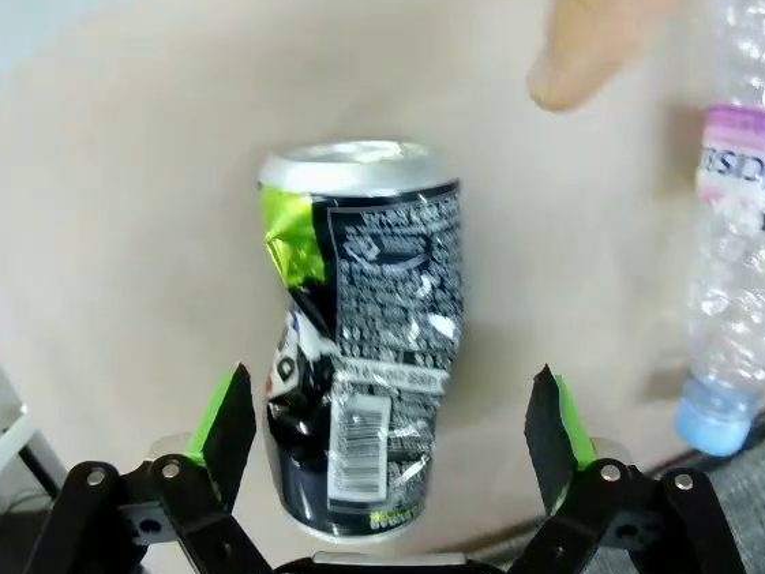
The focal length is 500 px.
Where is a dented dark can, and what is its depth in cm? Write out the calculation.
Pixel: (363, 375)
Endpoints: (279, 342), (461, 337)
Size in pixels = sqrt((461 - 279)^2 + (342 - 337)^2) = 182 px
Physical size ≈ 4.9 cm
Distance from the camera = focal length * physical size / size in pixels = 500 * 4.9 / 182 = 13.5 cm
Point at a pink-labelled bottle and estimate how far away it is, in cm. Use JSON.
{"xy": [742, 269], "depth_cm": 12.1}
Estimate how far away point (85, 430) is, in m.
0.186
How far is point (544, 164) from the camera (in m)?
0.149
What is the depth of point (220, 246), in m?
0.160
